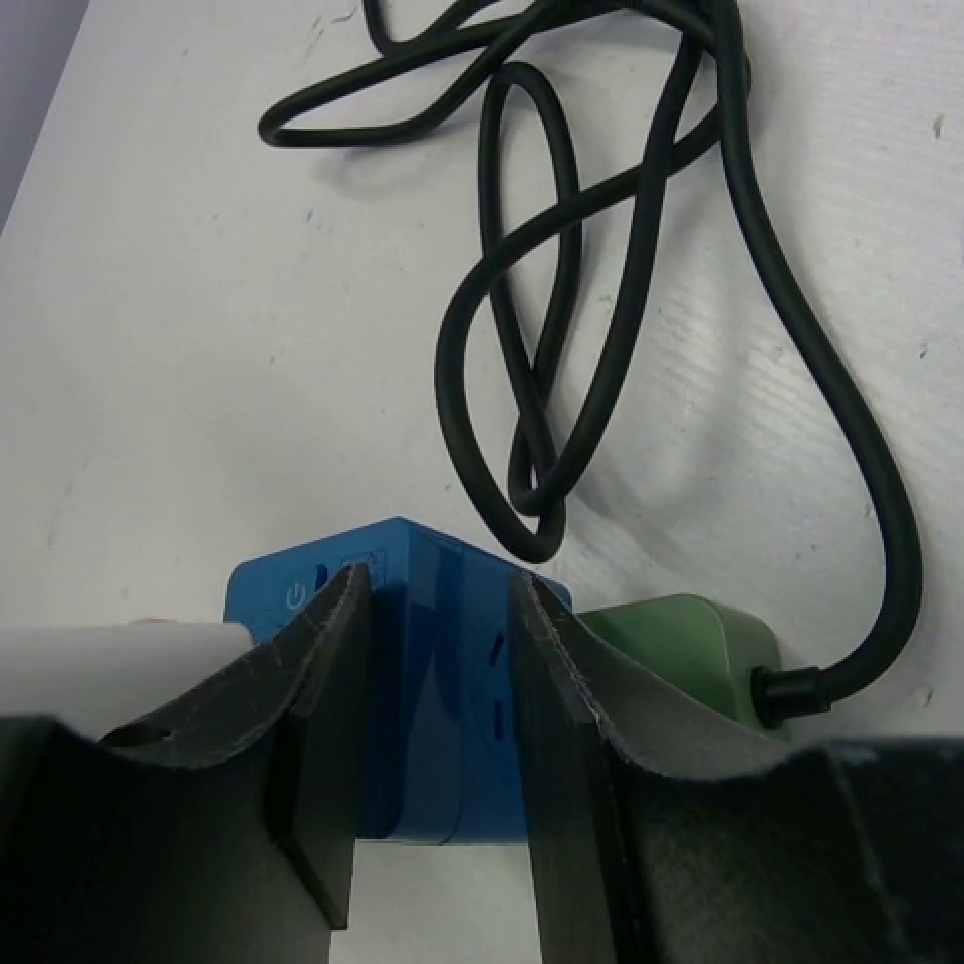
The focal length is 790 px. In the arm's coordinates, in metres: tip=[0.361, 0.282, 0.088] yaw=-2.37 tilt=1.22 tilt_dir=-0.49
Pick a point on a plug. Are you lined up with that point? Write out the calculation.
Plug: pixel (35, 665)
Where the gripper would land if lowered vertically: (442, 589)
Error right in the picture ~ -0.032 m
Error up in the picture ~ -0.015 m
Picture right, in the arm's axes = (cos(yaw), sin(yaw)) = (cos(-2.37), sin(-2.37)) = (-0.717, -0.697)
Picture up, in the arm's axes = (-sin(yaw), cos(yaw)) = (0.697, -0.717)
Move = error right * picture right + error up * picture up = -0.032 * (-0.717, -0.697) + (-0.015) * (0.697, -0.717) = (0.012, 0.033) m
Target = tip + move = (0.361, 0.282) + (0.012, 0.033) = (0.373, 0.315) m
Distance to move = sqrt(0.012**2 + 0.033**2) = 0.035 m
Lined up (within 0.02 m)? 0.035 >= 0.02, so no
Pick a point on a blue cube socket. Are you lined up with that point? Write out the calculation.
Blue cube socket: pixel (434, 746)
Where the gripper would land if lowered vertically: (442, 589)
Error right in the picture ~ -0.001 m
Error up in the picture ~ -0.028 m
Picture right, in the arm's axes = (cos(yaw), sin(yaw)) = (cos(-2.37), sin(-2.37)) = (-0.717, -0.697)
Picture up, in the arm's axes = (-sin(yaw), cos(yaw)) = (0.697, -0.717)
Move = error right * picture right + error up * picture up = -0.001 * (-0.717, -0.697) + (-0.028) * (0.697, -0.717) = (-0.019, 0.021) m
Target = tip + move = (0.361, 0.282) + (-0.019, 0.021) = (0.342, 0.303) m
Distance to move = sqrt((-0.019)**2 + 0.021**2) = 0.028 m
Lined up (within 0.02 m)? 0.028 >= 0.02, so no
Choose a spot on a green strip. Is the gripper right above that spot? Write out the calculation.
Green strip: pixel (675, 643)
Where the gripper would land if lowered vertically: (442, 589)
Error right in the picture ~ 0.021 m
Error up in the picture ~ -0.008 m
Picture right, in the arm's axes = (cos(yaw), sin(yaw)) = (cos(-2.37), sin(-2.37)) = (-0.717, -0.697)
Picture up, in the arm's axes = (-sin(yaw), cos(yaw)) = (0.697, -0.717)
Move = error right * picture right + error up * picture up = 0.021 * (-0.717, -0.697) + (-0.008) * (0.697, -0.717) = (-0.021, -0.009) m
Target = tip + move = (0.361, 0.282) + (-0.021, -0.009) = (0.340, 0.273) m
Distance to move = sqrt((-0.021)**2 + (-0.009)**2) = 0.023 m
Lined up (within 0.02 m)? 0.023 >= 0.02, so no
